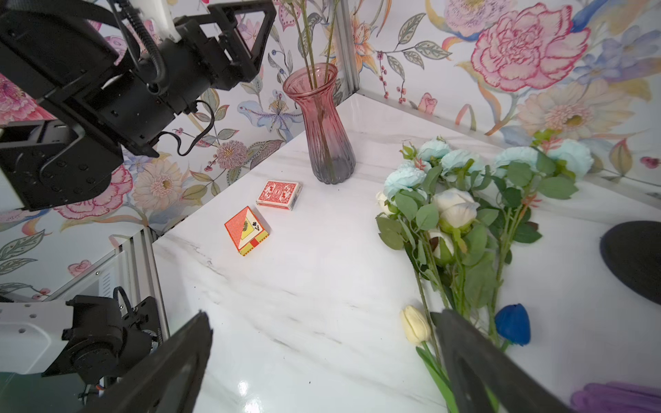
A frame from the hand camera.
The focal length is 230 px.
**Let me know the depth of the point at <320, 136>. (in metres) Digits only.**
0.468

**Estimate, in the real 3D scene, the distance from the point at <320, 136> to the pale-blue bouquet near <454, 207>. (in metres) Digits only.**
0.270

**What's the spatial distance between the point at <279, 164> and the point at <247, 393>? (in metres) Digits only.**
0.458

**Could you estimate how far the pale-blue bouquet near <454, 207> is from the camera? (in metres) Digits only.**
0.341

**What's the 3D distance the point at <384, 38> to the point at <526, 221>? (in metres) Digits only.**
0.503

